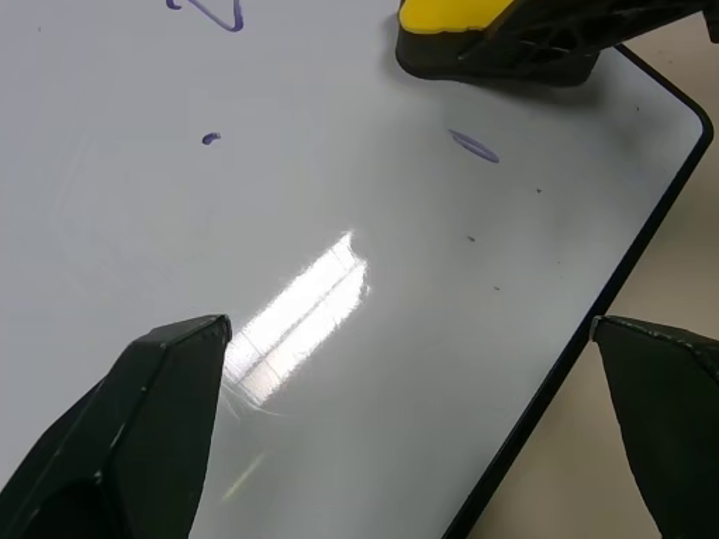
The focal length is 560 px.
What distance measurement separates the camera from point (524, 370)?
151 mm

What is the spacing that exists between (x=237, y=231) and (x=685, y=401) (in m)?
0.12

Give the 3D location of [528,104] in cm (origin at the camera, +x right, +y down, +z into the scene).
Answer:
(5.9, -5.8, 19.6)

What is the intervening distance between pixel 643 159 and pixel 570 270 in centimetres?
6.1

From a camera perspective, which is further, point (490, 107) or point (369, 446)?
point (490, 107)

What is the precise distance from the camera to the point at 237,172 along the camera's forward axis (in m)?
0.17

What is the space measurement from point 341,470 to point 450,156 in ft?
0.34

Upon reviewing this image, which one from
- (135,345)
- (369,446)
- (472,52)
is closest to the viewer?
(135,345)

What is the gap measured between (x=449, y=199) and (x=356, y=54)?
0.203ft

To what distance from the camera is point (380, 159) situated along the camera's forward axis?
176mm

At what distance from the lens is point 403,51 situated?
18.8cm

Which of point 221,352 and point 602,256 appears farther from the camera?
point 602,256

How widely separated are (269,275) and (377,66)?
8.7cm

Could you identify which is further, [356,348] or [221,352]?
[356,348]

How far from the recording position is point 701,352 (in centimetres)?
7.4

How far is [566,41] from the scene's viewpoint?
162mm

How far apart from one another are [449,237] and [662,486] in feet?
0.32

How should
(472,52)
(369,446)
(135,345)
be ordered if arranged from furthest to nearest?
1. (472,52)
2. (369,446)
3. (135,345)

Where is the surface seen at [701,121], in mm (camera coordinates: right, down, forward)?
(132, -57, 212)

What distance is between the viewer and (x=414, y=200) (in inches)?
6.75

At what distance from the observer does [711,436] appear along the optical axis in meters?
0.07

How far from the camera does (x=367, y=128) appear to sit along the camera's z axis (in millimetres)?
180

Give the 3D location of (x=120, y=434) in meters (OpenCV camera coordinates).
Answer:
(-0.027, 0.019, 0.062)
